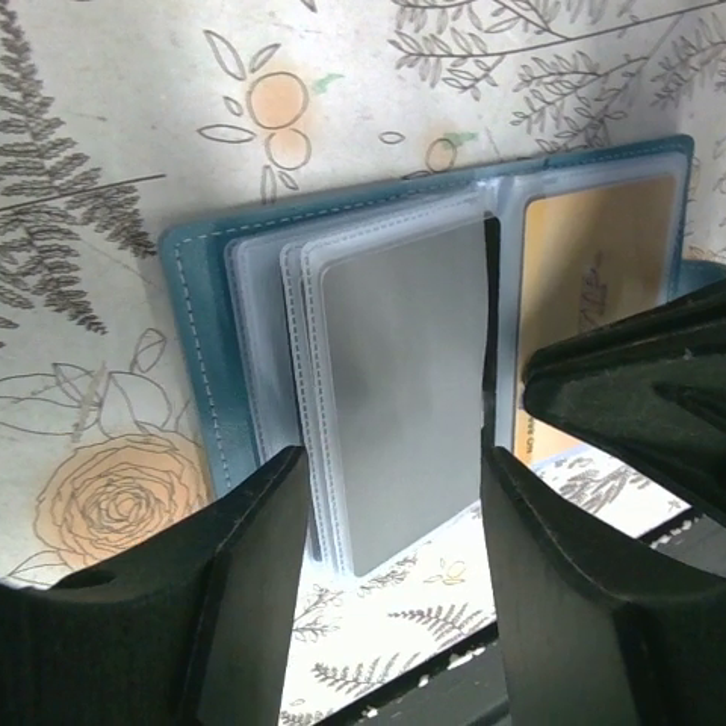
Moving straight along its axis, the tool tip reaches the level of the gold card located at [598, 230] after 6.8 cm.
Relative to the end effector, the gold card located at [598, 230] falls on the right.
